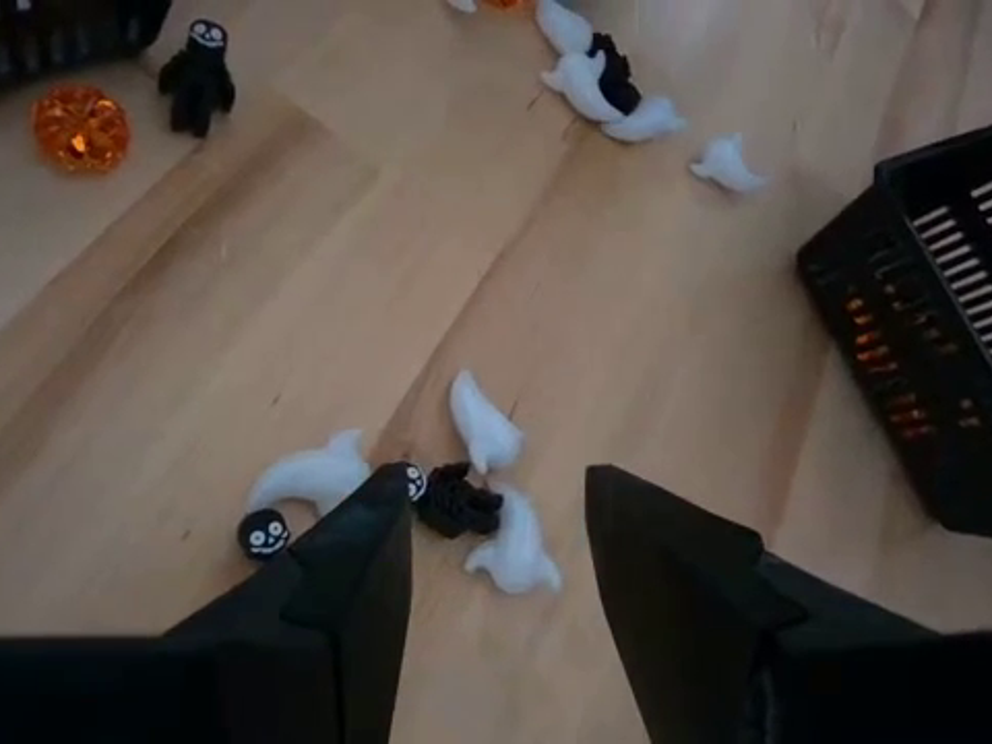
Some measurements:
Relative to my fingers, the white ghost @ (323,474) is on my left.
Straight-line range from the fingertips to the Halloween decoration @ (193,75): 16 centimetres.
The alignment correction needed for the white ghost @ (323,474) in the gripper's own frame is 4 centimetres left and 3 centimetres down.
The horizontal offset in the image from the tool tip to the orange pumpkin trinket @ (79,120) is 11 centimetres left.
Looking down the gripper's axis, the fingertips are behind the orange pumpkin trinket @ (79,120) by 9 centimetres.
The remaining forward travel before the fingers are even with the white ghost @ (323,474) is 6 centimetres.
